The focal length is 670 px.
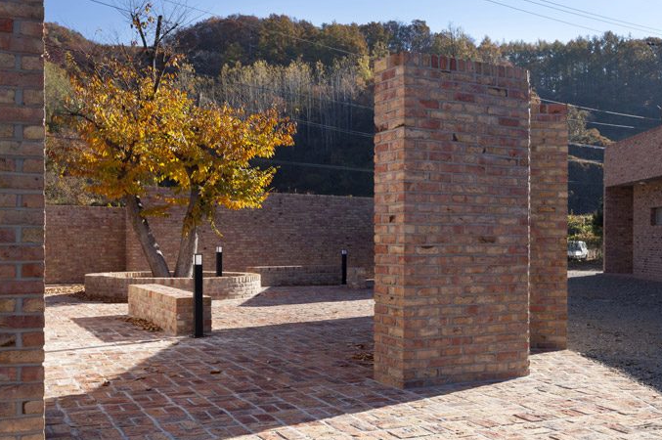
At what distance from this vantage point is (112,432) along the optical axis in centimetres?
439

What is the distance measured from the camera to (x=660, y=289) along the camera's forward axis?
724 inches

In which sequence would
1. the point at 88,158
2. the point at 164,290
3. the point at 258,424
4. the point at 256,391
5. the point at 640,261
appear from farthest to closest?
the point at 640,261, the point at 88,158, the point at 164,290, the point at 256,391, the point at 258,424

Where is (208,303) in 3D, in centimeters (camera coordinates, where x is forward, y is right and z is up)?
(915, -166, -113)

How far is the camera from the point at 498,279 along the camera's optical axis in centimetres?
616

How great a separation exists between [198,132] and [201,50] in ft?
113

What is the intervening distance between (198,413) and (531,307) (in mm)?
4465

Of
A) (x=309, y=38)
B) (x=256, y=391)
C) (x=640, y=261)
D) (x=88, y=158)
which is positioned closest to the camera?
(x=256, y=391)

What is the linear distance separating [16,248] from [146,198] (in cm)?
1699

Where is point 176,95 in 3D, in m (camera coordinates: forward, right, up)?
(15.64, -3.56, 2.88)

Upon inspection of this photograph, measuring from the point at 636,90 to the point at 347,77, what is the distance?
89.8 feet

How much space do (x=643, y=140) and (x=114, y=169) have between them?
1656 centimetres

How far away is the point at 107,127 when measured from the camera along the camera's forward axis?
14.8m

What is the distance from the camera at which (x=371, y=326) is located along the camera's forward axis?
9976 millimetres

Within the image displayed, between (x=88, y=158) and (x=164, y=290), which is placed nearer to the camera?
(x=164, y=290)

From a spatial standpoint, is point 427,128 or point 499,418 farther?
point 427,128

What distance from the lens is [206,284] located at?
14517 millimetres

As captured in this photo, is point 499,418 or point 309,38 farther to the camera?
point 309,38

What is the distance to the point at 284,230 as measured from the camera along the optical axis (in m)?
22.5

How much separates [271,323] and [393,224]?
16.5ft

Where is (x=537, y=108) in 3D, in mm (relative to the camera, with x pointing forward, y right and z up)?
(7709, 2375, 1289)

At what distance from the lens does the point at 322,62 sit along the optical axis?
50.2 meters

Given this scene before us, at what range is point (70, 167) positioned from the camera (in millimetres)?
15326
